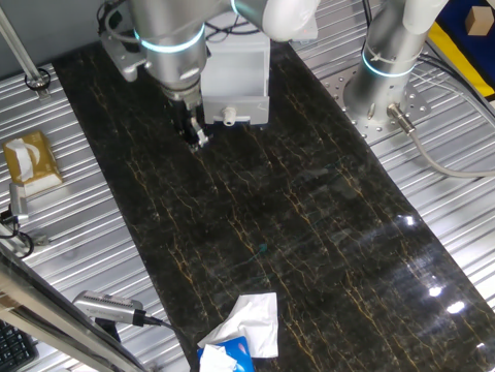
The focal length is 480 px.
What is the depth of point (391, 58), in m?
1.033
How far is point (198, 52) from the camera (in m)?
0.702
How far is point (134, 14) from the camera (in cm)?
62.4
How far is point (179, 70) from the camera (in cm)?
70.5
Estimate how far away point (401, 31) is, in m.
0.965
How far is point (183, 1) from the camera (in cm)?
60.4
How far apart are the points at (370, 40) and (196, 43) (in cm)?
50.5
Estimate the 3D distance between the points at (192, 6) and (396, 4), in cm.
47.7
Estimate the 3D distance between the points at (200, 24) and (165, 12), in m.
0.074
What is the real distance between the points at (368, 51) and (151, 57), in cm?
56.5
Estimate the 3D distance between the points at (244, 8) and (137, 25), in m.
0.146
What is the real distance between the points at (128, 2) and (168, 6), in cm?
5.6
